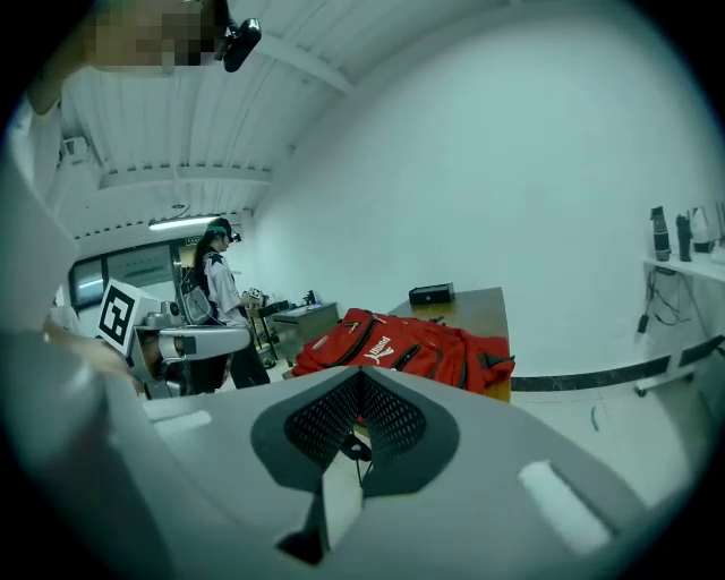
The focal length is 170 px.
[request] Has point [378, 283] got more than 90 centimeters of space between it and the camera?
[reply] yes
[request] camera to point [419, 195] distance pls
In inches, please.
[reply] 39.2 inches
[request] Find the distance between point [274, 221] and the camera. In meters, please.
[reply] 2.430 meters
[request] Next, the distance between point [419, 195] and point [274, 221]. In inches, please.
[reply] 91.0 inches
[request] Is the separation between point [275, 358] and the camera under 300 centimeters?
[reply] yes
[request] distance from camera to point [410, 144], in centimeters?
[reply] 93.1 centimeters
